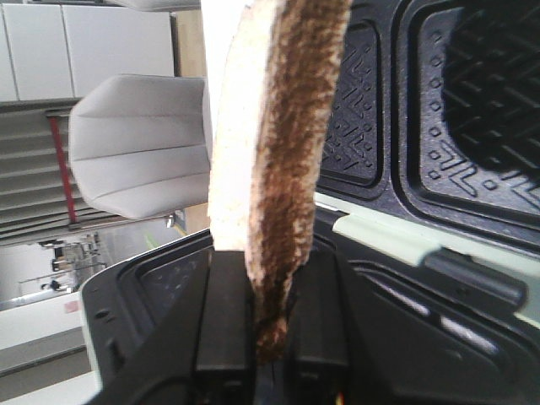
How much farther the surface at (133,151) is than the surface at (122,385) from the camera: 141.8 centimetres.
Relative to the camera, the surface at (306,373) sits at a depth of 7.9 centimetres.
The camera sees the surface at (97,299) at a depth of 26.3 centimetres.
The camera's distance to the surface at (195,141) comes out to 156.5 centimetres.
The surface at (76,82) has a depth from the camera of 279.4 centimetres.
Looking through the camera, the surface at (224,292) is about 9.4 centimetres away.
